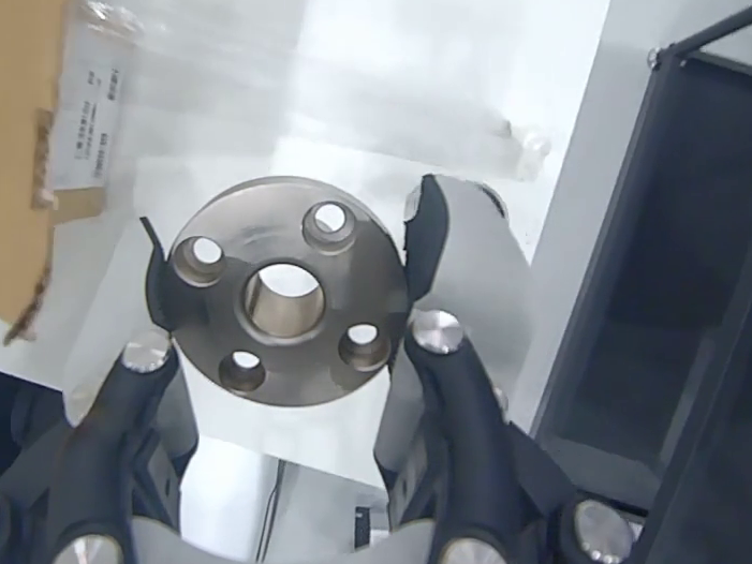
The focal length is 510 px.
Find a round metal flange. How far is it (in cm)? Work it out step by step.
Pixel: (293, 321)
Endpoints: (282, 177), (295, 406)
Span in pixels = √((295 - 282)² + (406 - 177)²) = 229 px
Real span ≈ 5.3 cm
Depth = focal length · real span / span in pixels = 510 · 5.3 / 229 = 11.8 cm
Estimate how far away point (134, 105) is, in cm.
38.0
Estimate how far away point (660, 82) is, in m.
0.861
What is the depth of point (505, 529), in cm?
6.3
